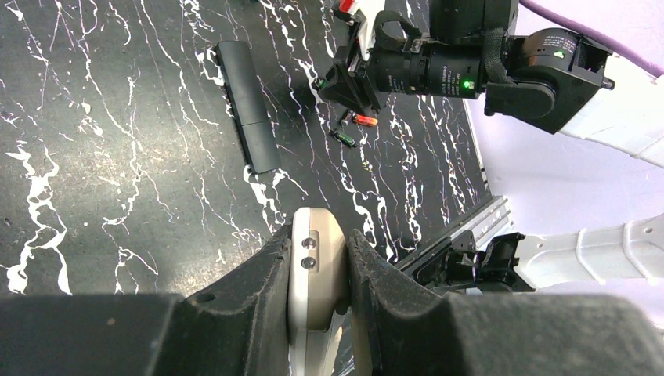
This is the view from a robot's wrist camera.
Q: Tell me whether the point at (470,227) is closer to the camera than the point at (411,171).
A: No
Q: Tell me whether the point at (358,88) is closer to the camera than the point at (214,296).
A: No
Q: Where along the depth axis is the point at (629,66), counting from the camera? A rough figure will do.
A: Around 275mm.
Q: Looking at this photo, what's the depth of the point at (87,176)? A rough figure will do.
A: Maybe 288mm.
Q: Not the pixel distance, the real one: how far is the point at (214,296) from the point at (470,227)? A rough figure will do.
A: The distance is about 688mm.
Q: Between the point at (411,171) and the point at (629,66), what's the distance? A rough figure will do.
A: I'd say 328mm.
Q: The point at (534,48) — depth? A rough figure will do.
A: Looks like 289mm.
